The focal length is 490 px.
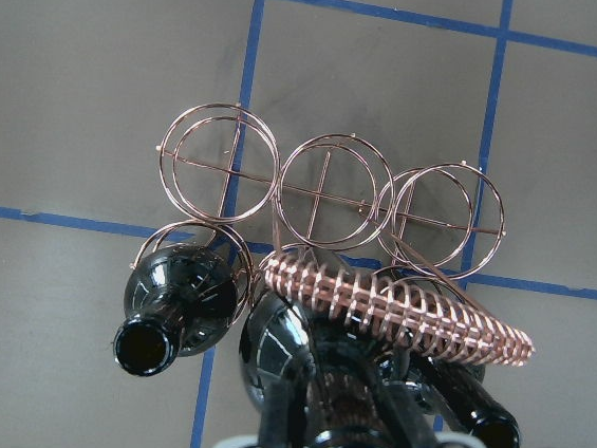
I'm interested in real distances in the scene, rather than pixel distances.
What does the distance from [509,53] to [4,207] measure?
1.628ft

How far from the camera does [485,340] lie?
15.5cm

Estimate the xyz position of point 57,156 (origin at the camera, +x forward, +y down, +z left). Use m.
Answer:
(0.451, -0.062, 0.221)

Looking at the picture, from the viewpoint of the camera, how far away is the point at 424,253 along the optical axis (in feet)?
1.552

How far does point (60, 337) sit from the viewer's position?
461mm

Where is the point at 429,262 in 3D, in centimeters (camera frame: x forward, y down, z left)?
(47.4, 3.8, -12.8)

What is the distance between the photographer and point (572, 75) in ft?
1.549

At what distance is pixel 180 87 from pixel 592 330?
0.471 m

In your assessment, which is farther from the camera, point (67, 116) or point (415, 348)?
point (67, 116)

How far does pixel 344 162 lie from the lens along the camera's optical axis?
0.465 m

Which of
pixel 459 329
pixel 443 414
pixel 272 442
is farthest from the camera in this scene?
pixel 443 414

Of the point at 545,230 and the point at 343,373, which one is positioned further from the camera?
the point at 545,230

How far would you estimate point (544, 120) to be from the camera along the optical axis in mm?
473

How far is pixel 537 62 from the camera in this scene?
0.469 metres

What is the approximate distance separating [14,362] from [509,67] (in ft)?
1.801

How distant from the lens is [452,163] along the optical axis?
1.544 ft

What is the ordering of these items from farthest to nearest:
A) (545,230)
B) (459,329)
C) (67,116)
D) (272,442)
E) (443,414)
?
(545,230) → (67,116) → (443,414) → (459,329) → (272,442)

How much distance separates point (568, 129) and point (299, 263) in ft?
1.398

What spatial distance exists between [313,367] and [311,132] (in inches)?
12.86

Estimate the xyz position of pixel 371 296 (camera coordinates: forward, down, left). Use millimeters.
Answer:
(151, 23, -23)

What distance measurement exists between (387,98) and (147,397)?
367 mm

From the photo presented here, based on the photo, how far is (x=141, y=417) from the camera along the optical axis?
1.541 ft

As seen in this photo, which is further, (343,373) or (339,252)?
(339,252)
